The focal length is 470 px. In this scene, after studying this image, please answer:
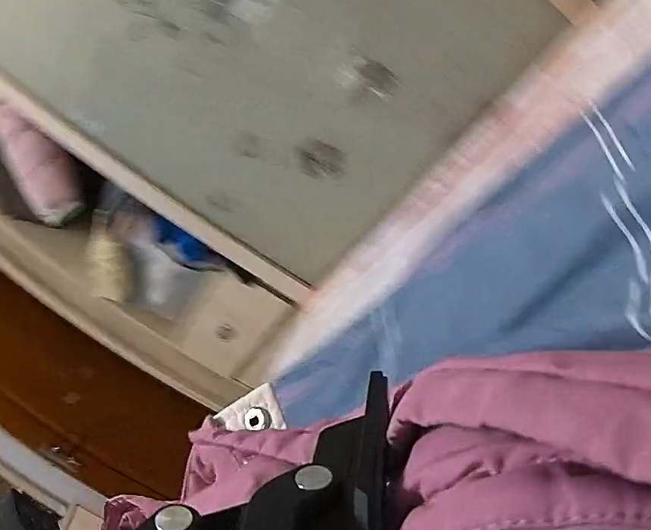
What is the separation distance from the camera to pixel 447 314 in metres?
0.431

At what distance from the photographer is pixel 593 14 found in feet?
1.709

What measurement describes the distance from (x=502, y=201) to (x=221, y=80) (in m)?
0.542

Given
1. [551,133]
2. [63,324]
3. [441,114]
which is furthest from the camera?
[63,324]

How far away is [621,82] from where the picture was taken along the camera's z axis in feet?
1.230

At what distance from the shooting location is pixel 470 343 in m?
0.369

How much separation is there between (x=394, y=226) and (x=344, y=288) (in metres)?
0.143

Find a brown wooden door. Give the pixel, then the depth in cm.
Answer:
(41,368), 180.5 cm

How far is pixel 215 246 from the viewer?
0.981 metres

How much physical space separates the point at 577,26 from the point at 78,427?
2.166 meters

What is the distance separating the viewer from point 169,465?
1.890 m

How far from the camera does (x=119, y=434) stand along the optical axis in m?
1.852

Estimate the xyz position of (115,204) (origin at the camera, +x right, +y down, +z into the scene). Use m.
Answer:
(-0.539, -0.150, 1.094)

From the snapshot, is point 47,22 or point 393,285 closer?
point 393,285

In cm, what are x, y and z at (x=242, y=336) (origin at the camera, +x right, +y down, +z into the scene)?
(-23.1, 19.2, 125.4)

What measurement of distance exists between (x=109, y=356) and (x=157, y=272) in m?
1.124

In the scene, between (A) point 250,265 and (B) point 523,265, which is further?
(A) point 250,265

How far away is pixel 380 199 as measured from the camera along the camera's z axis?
845 millimetres
